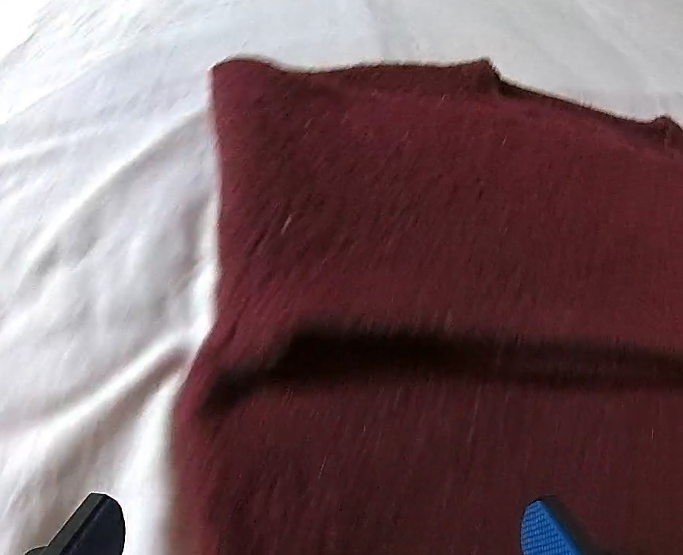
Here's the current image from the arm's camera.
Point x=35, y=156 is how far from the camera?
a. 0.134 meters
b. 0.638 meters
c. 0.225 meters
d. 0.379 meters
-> c.
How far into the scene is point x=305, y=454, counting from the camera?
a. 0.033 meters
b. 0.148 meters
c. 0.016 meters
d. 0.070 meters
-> b.
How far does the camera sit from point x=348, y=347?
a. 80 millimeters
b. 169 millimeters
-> b.
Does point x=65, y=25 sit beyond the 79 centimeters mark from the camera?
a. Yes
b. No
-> b.
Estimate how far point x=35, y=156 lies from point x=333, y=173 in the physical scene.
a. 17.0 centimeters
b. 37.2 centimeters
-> a.
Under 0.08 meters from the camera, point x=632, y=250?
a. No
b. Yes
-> a.
